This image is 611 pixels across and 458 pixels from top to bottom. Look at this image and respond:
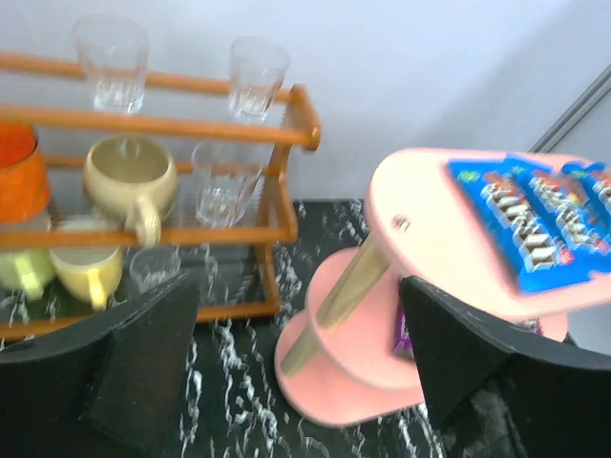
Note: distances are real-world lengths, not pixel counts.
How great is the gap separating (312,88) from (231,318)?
14.97 inches

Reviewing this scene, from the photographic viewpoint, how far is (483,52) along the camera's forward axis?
0.613 meters

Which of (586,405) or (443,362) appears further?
(443,362)

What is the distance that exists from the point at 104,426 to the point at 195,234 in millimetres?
413

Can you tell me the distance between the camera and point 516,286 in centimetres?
28.0

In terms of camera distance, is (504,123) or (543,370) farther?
(504,123)

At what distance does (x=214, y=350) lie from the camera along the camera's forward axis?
1.780 feet

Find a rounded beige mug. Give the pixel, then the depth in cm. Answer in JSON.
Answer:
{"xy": [129, 176], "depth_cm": 41.2}

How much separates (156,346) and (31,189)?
1.297 ft

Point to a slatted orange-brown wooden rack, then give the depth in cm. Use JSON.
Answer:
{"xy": [172, 123], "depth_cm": 38.2}

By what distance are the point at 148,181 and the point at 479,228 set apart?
0.347 metres

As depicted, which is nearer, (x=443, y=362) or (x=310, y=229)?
(x=443, y=362)

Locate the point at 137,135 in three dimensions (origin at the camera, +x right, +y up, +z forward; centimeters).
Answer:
(-19.1, 11.0, 41.9)

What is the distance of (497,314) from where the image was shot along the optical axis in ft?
0.854

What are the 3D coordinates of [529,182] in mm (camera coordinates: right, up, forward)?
(212, 47, 351)

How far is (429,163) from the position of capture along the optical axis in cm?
34.8

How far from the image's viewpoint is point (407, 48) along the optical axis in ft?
1.856

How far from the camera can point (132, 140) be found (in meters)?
0.416

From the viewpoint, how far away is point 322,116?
0.629 m
